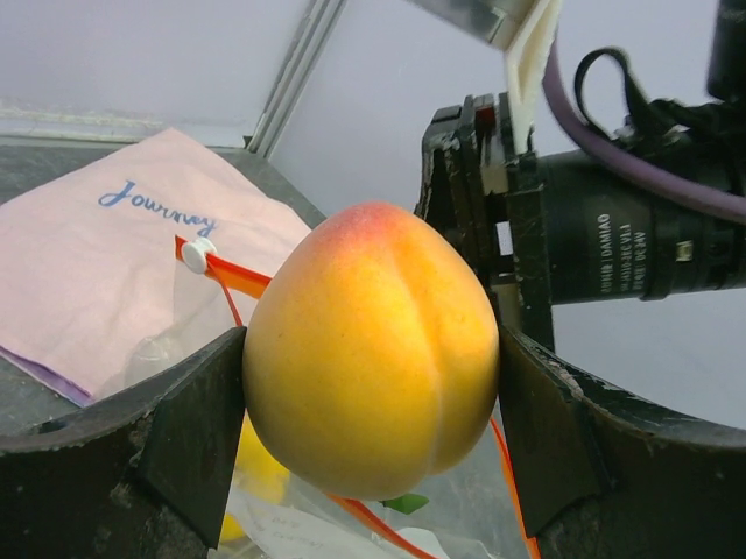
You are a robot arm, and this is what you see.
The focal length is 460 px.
Question: How wide should I open the fingers to get around the peach?
(a) 4.7 cm (b) 7.2 cm
Answer: b

Question: So how far away from us is the peach in this picture?
(a) 47.5 cm (b) 5.3 cm (c) 22.8 cm (d) 11.0 cm
Answer: d

